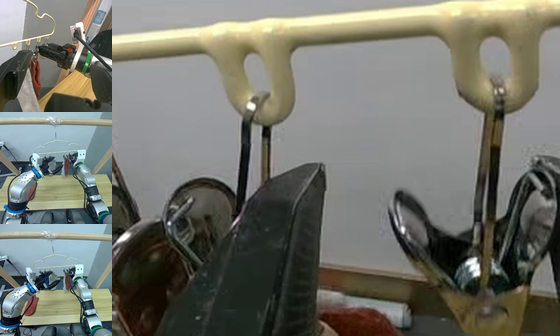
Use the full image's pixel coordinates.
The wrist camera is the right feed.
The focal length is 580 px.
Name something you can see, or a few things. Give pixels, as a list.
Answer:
- empty clip [491,319]

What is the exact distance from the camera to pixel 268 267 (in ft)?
0.24

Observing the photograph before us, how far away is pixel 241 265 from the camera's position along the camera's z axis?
73 millimetres

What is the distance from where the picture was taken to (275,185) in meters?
0.09

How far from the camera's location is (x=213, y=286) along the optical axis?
0.07 metres

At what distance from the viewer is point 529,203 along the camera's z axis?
10.4 cm

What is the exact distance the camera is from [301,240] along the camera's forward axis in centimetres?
8.0
